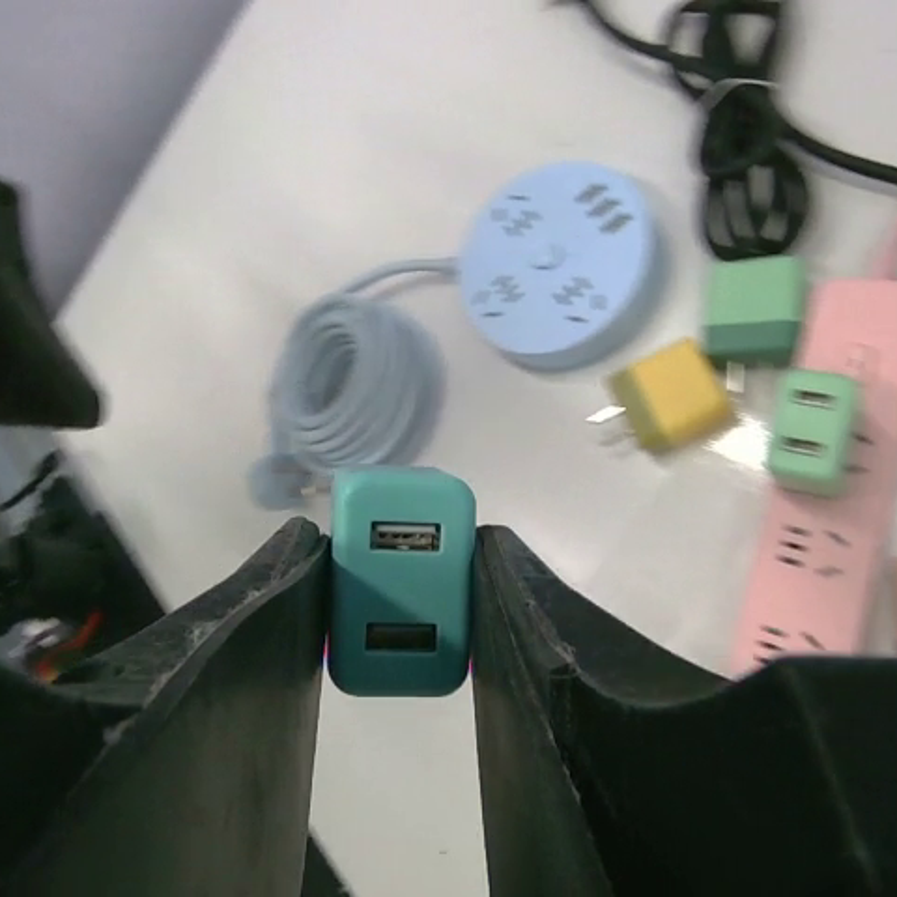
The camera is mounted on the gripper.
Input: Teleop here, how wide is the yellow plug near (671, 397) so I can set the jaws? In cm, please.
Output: 4 cm
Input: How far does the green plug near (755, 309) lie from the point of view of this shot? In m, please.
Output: 0.32 m
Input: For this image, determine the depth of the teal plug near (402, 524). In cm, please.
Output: 13 cm
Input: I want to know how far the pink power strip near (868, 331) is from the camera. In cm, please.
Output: 30 cm
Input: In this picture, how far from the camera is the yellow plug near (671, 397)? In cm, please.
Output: 34 cm
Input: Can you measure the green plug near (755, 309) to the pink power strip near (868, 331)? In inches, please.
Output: 2 in
